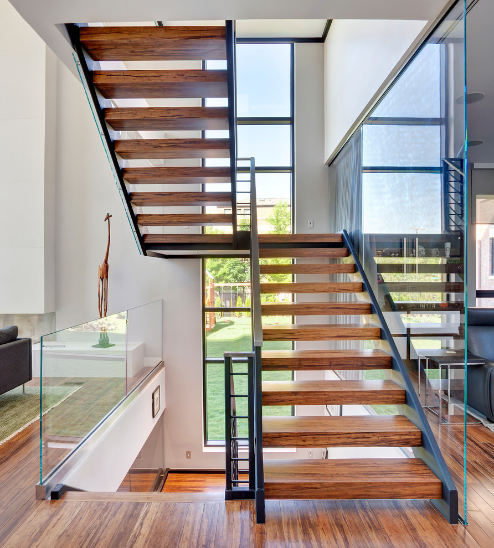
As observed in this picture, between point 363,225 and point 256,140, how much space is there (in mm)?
2575

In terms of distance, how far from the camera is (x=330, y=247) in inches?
170

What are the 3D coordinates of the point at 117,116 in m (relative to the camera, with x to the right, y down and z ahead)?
(-1.03, -1.25, 2.94)

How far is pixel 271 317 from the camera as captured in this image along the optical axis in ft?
19.0

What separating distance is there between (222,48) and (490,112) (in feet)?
8.61

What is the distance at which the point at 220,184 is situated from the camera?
217 inches

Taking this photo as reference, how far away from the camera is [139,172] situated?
10.8ft

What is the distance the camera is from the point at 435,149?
7.40ft

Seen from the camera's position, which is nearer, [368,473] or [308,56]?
[368,473]

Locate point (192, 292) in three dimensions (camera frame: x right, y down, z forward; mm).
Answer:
(-790, 269, 5355)

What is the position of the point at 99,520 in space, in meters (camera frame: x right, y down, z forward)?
(-0.82, 1.36, 2.04)

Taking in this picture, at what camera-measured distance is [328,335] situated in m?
2.97

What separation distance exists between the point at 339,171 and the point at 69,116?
12.8 feet

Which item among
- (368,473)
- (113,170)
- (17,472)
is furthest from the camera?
(113,170)

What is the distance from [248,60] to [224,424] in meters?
5.41

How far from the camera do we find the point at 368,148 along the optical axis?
3463 mm

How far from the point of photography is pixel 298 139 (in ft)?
17.5

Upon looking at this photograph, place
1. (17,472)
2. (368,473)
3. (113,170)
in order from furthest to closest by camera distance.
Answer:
(113,170)
(17,472)
(368,473)

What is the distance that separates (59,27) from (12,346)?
2812 mm

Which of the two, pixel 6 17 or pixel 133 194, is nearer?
pixel 133 194

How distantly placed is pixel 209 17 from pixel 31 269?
13.9ft

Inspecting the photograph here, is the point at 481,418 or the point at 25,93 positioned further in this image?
the point at 25,93

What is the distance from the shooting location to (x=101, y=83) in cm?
272
